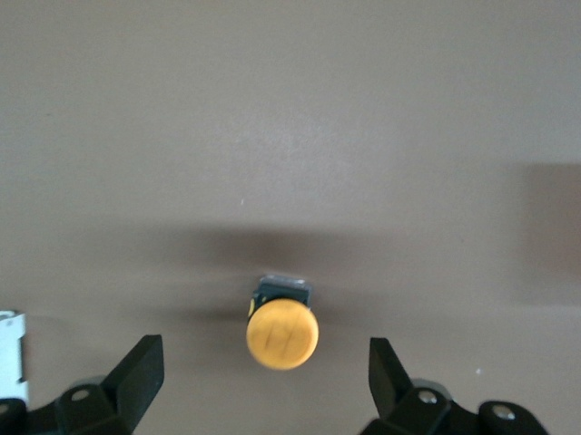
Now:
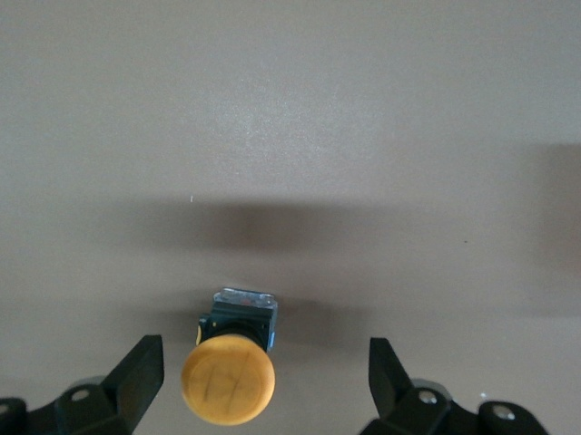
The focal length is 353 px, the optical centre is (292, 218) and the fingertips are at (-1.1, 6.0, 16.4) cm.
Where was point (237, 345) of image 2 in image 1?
[291, 305]
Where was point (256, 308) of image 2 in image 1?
[295, 289]
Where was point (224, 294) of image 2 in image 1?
[267, 278]
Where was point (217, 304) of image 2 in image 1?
[264, 285]
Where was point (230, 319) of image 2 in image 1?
[276, 295]
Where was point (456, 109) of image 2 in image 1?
[454, 134]
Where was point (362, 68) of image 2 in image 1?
[378, 100]
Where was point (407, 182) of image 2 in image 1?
[414, 192]
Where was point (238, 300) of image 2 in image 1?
[279, 283]
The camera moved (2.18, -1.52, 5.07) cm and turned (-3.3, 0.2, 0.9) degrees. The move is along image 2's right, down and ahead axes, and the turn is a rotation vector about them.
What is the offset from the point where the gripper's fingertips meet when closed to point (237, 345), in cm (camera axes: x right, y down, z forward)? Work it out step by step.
Same point in image 1: (291, 305)
Lens distortion: small
Corrected for the turn = (291, 305) rotated by (3.3, -0.2, -0.9) degrees = (291, 284)
Parallax in y = 284 - 345 = -61 px
Pixels from centre = 284 - 218 = 66 px
Depth = (focal length * move down - pixels from centre * move ahead) / parallax = (353 * (-1.52) - 66 * 5.07) / (-61) = (-536.56 - 334.62) / (-61) = -871.18 / (-61) = 14.3 cm
Right of the camera = (x - centre x) * depth / focal length = (237 - 292) * 14.3 / 353 = -2.2 cm
Down from the camera = (y - centre y) * depth / focal length = (345 - 218) * 14.3 / 353 = 5.1 cm
From the fingertips = (right, down, depth) - fingertips = (-2.2, 5.1, 14.3) - (-1.1, 6.0, 16.4) = (-1.1, -0.9, -2.1) cm
Would the fingertips close on that exact spot? maybe
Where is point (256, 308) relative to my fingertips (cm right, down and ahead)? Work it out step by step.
Same point in image 1: (295, 289)
Lens distortion: small
Corrected for the turn = (295, 289) rotated by (3.3, -0.2, -0.9) degrees = (295, 268)
Parallax in y = 268 - 308 = -40 px
Pixels from centre = 268 - 218 = 50 px
Depth = (focal length * move down - pixels from centre * move ahead) / parallax = (353 * (-1.52) - 50 * 5.07) / (-40) = (-536.56 - 253.5) / (-40) = -790.06 / (-40) = 19.8 cm
Right of the camera = (x - centre x) * depth / focal length = (256 - 292) * 19.8 / 353 = -2.0 cm
Down from the camera = (y - centre y) * depth / focal length = (308 - 218) * 19.8 / 353 = 5.0 cm
From the fingertips = (right, down, depth) - fingertips = (-2.0, 5.0, 19.8) - (-1.1, 6.0, 16.4) = (-0.9, -1.0, 3.4) cm
Would the fingertips close on that exact spot? no
